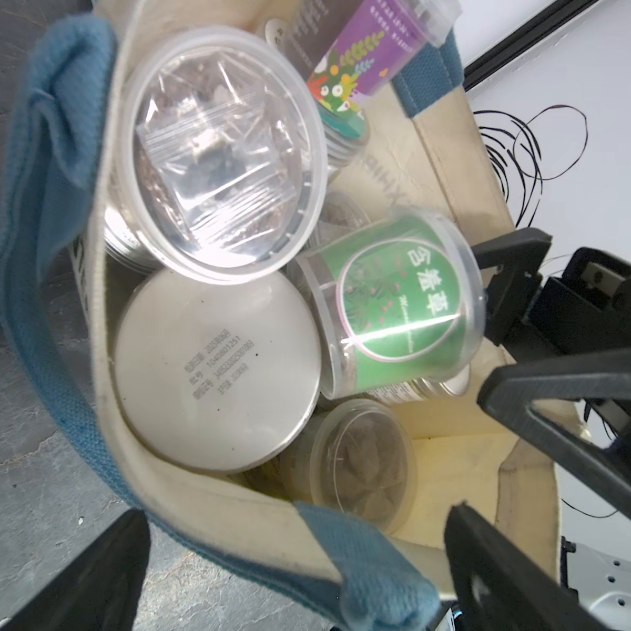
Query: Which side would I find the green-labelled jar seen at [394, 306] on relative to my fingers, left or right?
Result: right
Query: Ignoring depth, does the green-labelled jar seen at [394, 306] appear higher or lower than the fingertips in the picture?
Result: higher
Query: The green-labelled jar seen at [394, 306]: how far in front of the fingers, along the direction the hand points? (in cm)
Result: 7.7
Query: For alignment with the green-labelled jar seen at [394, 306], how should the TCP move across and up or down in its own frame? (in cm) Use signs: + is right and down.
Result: [4.3, -2.3]
